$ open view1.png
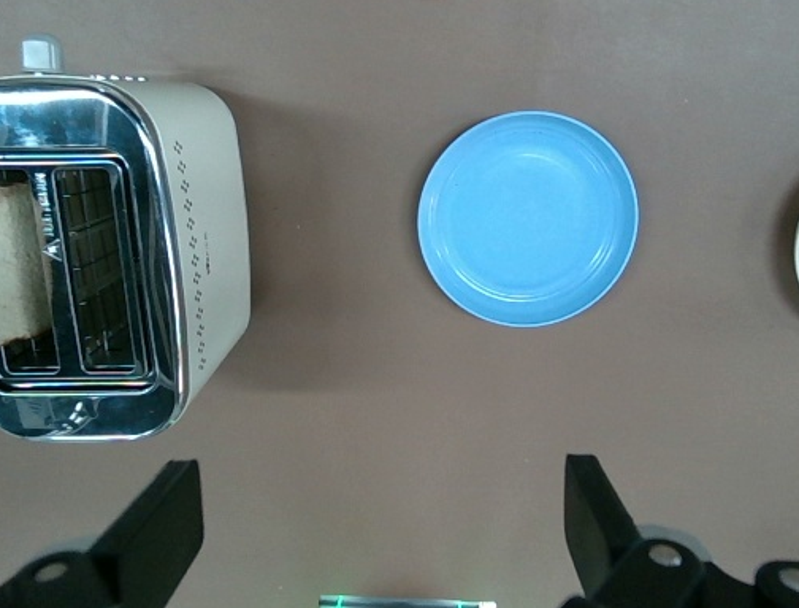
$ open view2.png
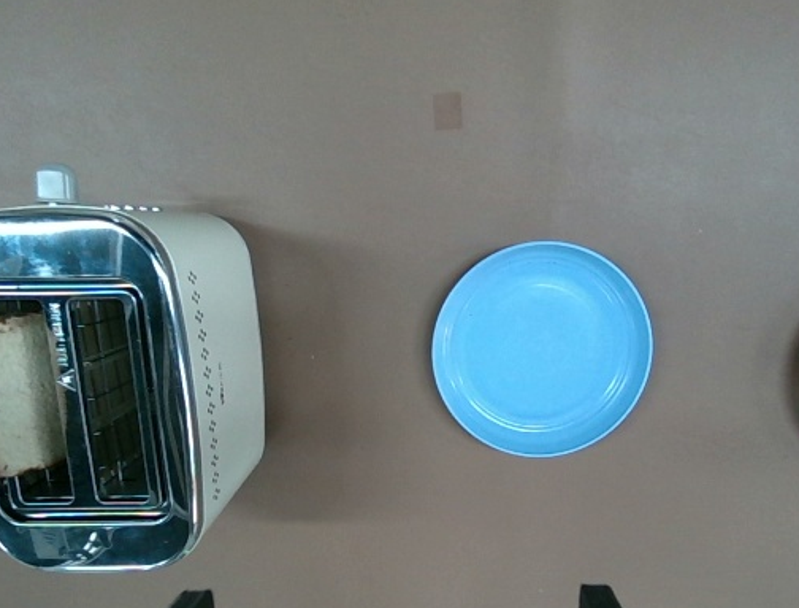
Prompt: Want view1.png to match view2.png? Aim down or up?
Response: up

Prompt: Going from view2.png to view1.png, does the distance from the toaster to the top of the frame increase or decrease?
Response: decrease

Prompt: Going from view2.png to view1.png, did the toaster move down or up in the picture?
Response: up

